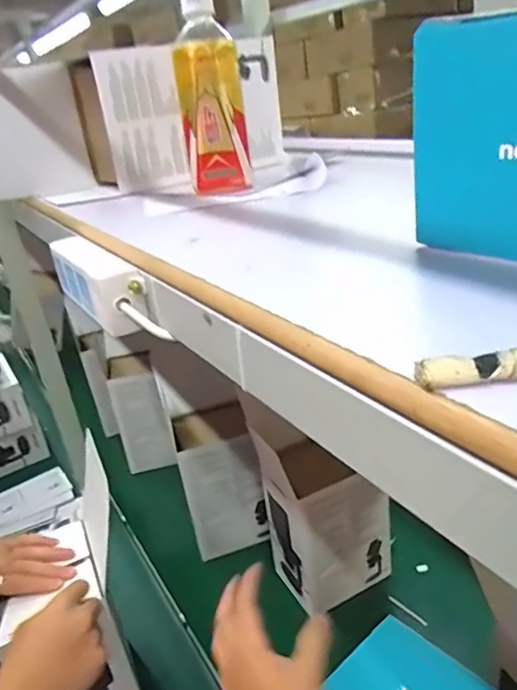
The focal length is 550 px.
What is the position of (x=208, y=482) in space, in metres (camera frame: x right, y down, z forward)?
(-0.080, 0.220, 0.885)

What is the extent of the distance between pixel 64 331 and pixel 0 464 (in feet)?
1.971

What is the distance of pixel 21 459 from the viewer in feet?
4.147

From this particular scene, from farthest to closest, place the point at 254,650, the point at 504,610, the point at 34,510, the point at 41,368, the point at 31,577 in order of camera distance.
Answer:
the point at 41,368 → the point at 34,510 → the point at 31,577 → the point at 504,610 → the point at 254,650

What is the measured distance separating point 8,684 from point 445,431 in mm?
475

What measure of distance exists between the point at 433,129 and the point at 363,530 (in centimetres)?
63.6

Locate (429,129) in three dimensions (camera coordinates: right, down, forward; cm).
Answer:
(9.1, -11.4, 29.5)

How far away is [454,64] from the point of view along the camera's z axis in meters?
0.271

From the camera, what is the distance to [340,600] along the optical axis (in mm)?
827

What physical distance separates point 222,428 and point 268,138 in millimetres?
485

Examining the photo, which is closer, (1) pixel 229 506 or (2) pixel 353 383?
(2) pixel 353 383

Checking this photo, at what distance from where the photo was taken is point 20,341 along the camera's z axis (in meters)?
1.788

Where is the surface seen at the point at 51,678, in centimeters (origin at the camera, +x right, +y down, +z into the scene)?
(-18.0, 29.1, 48.1)

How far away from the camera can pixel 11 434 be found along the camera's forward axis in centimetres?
121.8

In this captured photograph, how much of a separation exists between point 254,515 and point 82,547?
0.322 metres

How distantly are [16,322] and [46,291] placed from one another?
171 millimetres

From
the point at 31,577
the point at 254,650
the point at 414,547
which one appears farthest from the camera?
the point at 414,547

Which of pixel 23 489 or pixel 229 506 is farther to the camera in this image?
pixel 23 489

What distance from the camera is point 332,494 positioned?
739 mm

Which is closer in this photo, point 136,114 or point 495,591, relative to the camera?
point 495,591

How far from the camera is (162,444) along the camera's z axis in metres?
1.209

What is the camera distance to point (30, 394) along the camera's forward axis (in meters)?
1.882

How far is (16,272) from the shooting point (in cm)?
158.3
